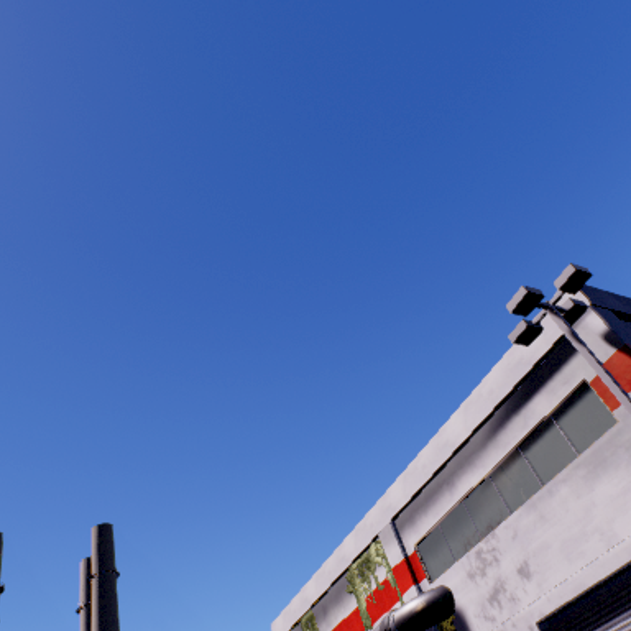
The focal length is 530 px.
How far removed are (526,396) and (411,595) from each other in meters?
8.49

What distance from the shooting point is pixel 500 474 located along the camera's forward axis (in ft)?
50.4

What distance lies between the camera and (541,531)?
13.6m

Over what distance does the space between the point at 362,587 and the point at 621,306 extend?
14653 millimetres

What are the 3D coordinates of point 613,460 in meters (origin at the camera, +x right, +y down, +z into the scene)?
(7.53, 3.69, 12.17)

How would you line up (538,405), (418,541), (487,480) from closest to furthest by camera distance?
(538,405)
(487,480)
(418,541)

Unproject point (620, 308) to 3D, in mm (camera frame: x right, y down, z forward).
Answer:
(8706, -161, 14124)

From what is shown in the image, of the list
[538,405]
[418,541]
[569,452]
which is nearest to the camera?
[569,452]

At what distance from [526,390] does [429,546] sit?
692cm

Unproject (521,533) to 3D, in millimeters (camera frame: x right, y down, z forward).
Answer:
(6044, 6379, 14186)

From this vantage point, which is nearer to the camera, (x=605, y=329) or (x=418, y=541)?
(x=605, y=329)

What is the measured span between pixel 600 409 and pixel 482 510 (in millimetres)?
5213

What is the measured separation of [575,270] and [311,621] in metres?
20.2

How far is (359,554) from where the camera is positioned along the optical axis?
20600 mm

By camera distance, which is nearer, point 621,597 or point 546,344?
point 621,597

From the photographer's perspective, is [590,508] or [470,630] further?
[470,630]

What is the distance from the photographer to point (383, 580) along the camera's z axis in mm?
19303

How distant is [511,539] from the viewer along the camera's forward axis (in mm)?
14446

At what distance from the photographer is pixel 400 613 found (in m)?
16.5

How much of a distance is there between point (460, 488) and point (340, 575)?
8.38 meters

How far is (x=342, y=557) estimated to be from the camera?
70.6 ft

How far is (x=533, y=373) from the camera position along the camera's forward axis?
14.8m

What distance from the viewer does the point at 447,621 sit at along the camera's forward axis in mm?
16038
